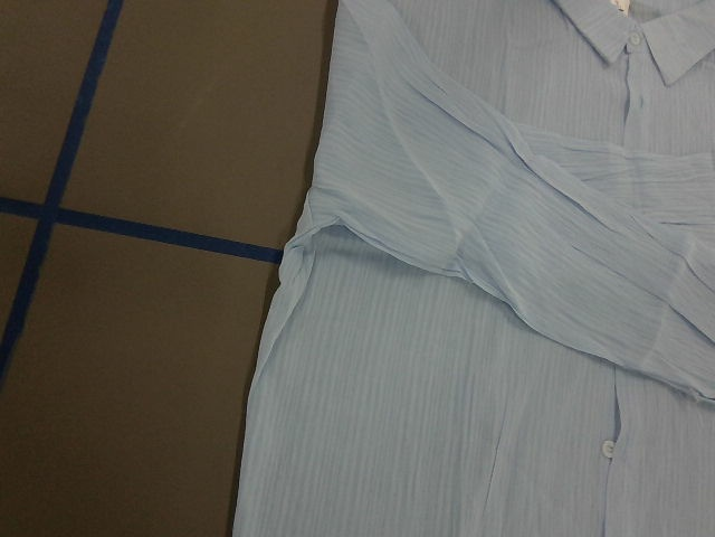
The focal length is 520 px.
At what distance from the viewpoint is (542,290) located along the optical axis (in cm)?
39.2

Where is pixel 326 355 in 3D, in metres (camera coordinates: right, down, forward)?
(-0.021, 0.056, 0.346)

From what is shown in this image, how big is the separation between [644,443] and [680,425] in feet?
0.121

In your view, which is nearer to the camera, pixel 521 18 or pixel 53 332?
pixel 53 332

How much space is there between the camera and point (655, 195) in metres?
0.441

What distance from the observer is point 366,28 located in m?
0.414

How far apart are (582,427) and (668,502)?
0.278ft

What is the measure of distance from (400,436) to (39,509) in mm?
216

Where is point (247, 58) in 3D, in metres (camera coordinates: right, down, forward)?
(-0.082, -0.157, 0.384)

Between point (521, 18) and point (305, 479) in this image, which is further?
point (521, 18)

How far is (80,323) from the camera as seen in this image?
1.041 feet

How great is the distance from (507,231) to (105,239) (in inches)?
11.16

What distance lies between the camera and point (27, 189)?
0.328 m

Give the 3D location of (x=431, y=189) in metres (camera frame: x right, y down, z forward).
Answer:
(0.056, -0.062, 0.392)

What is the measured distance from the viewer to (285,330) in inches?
13.51

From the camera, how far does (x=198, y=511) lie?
30.9 centimetres

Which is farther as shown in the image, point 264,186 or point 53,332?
point 264,186

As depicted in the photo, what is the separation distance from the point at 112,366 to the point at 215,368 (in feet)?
0.199

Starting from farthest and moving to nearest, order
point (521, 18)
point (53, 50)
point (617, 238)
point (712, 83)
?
point (712, 83) → point (521, 18) → point (617, 238) → point (53, 50)

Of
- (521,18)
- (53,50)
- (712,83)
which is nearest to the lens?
(53,50)

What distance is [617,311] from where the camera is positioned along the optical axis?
403 mm

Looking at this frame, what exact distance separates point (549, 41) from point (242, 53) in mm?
265

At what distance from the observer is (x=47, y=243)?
0.323 m
